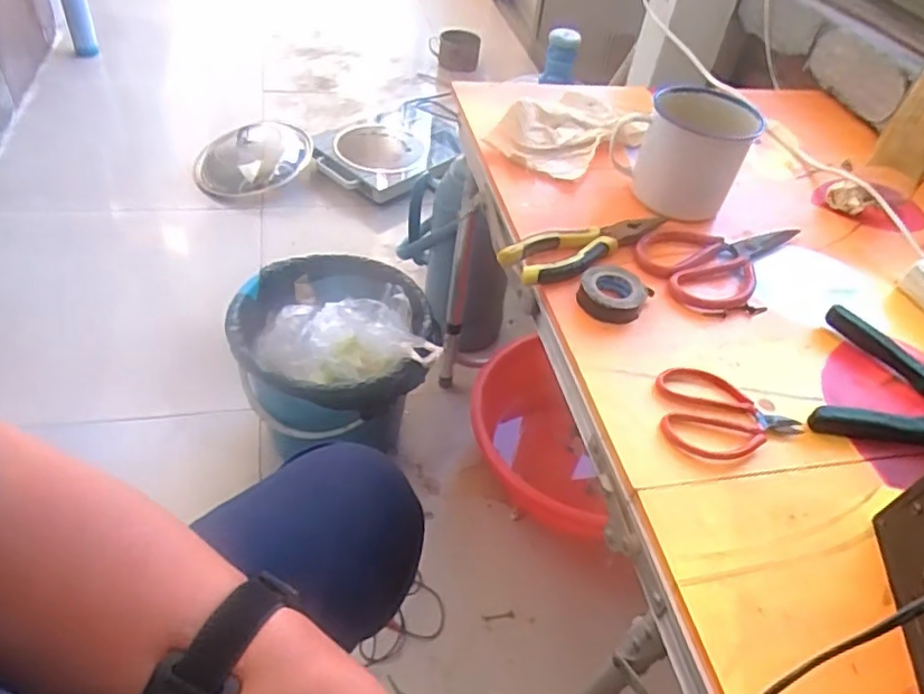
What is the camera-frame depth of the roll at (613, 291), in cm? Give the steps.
Edges: (576, 293), (649, 293)
Real size across the line of sight: about 6.2 cm
Apparent size = 649 - 576 = 73 px
Focal length: about 640 px
Distance = focal length * real size / apparent size = 640 * 6.2 / 73 = 54.4 cm
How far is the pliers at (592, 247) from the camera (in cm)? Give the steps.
Edges: (497, 260), (666, 220)
Real size across the line of sight: about 16.0 cm
Apparent size = sqrt((666 - 497)^2 + (260 - 220)^2) = 174 px
Distance = focal length * real size / apparent size = 640 * 16.0 / 174 = 58.9 cm
